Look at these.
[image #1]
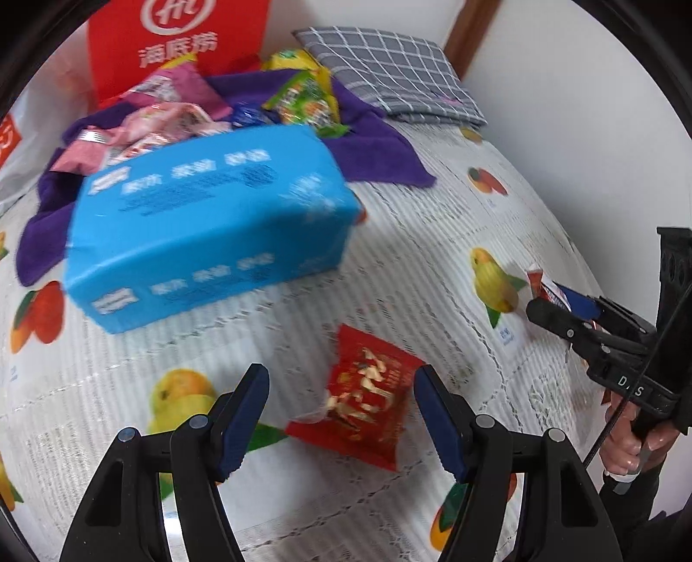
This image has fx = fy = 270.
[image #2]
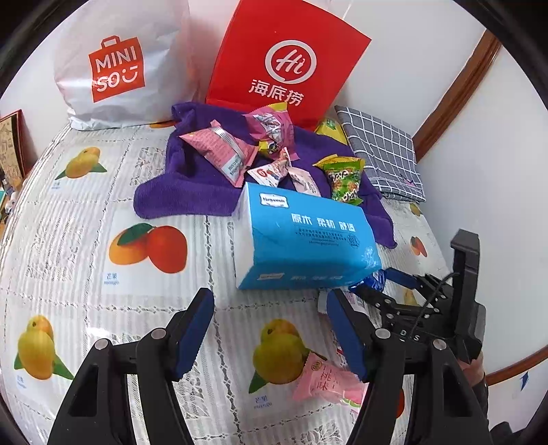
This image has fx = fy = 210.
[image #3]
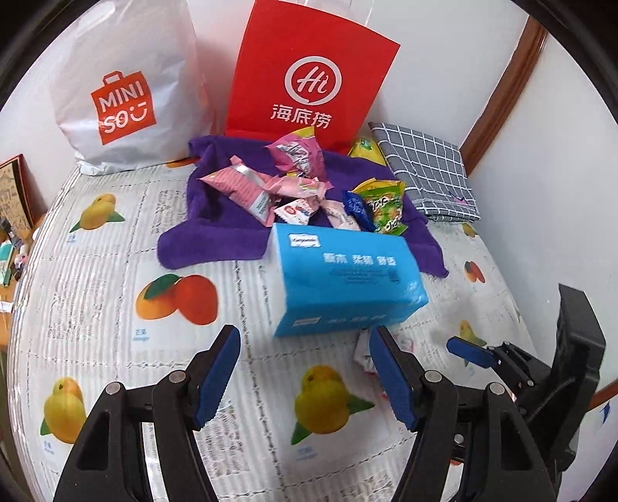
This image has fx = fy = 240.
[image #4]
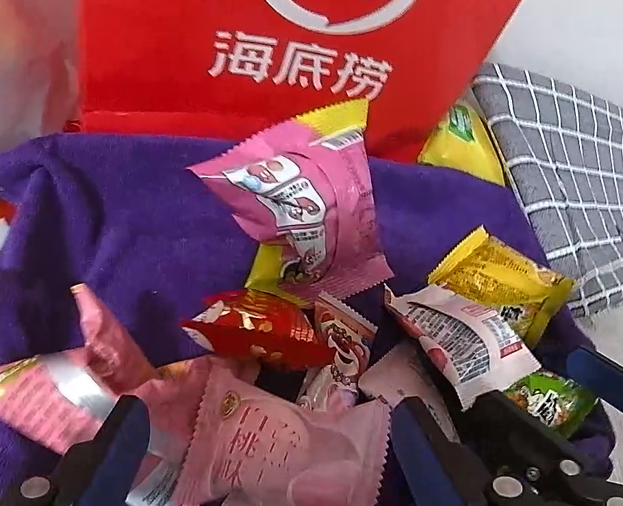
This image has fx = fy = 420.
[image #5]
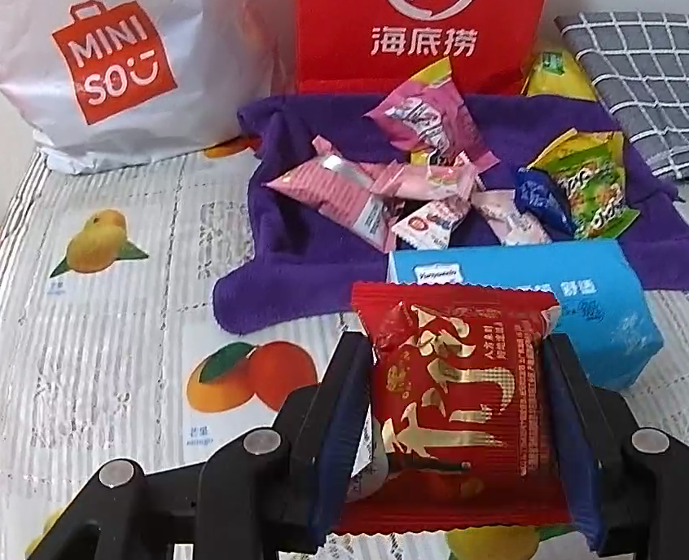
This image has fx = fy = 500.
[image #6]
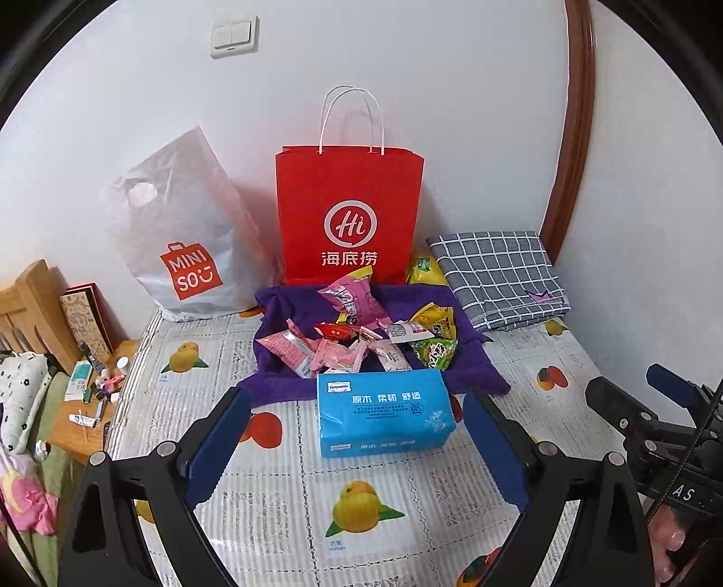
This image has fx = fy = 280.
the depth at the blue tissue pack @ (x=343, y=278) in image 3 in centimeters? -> Roughly 19.4 centimeters.
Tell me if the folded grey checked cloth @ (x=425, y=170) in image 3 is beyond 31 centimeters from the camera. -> Yes
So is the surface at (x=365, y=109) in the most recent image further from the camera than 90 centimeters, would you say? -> No
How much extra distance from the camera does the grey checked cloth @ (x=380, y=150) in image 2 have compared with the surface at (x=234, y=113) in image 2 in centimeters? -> Depth difference is 14.1 centimeters.
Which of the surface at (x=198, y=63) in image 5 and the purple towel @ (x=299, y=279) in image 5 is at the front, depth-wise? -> The purple towel @ (x=299, y=279) in image 5 is closer to the camera.
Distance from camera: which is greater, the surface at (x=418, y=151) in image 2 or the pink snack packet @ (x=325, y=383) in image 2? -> The surface at (x=418, y=151) in image 2 is farther.
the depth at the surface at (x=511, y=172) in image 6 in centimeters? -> Somewhere near 53.0 centimeters.
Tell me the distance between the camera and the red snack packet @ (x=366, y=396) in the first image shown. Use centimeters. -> Estimated at 11.3 centimeters.
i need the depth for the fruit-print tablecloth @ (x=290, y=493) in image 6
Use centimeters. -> Depth: 25.8 centimeters.
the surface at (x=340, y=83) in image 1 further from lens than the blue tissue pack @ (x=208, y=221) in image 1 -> Yes
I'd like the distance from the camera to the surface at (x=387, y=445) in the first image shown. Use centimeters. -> Close to 10.7 centimeters.
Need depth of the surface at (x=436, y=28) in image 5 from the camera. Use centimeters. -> Close to 39.3 centimeters.
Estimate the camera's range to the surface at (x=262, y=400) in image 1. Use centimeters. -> I'd say 10.3 centimeters.
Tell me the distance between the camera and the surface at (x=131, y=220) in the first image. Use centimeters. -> Roughly 8.7 centimeters from the viewpoint.
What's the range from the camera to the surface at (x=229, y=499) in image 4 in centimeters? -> I'd estimate 13.0 centimeters.
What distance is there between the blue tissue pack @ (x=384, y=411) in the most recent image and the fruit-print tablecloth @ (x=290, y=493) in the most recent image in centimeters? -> About 14.5 centimeters apart.
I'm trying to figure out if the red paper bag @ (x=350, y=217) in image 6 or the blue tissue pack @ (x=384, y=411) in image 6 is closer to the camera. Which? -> The blue tissue pack is nearer the lens.
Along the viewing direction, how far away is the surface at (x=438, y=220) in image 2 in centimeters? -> Its depth is about 55.5 centimeters.
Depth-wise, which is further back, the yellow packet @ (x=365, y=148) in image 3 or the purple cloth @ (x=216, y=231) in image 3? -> the yellow packet
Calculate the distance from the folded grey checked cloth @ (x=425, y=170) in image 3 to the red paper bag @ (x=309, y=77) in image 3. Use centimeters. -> About 34.1 centimeters apart.
